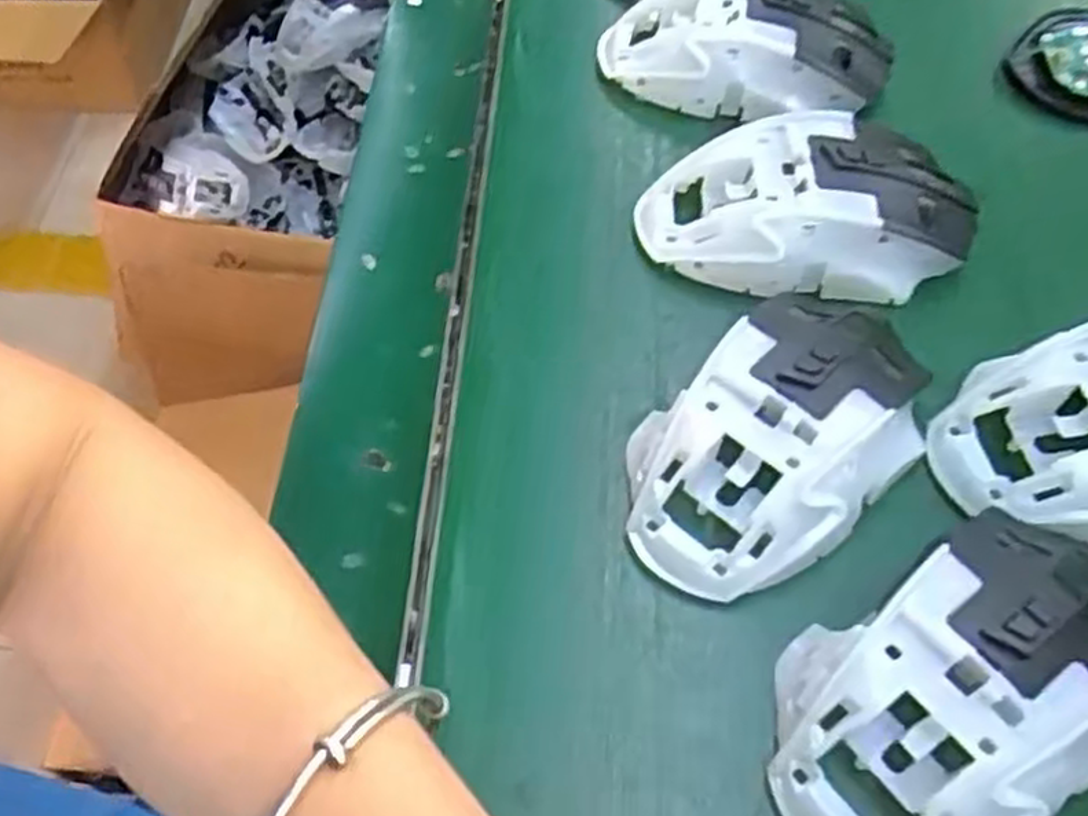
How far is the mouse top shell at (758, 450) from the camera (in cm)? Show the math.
Edges: (890, 323), (653, 576)
True size ≈ 10.7 cm
Size in the image = √((890 - 653)² + (576 - 323)²) = 347 px
Focal length ≈ 980 px
Depth = focal length × true size / size in the image = 980 × 10.7 / 347 = 30.2 cm
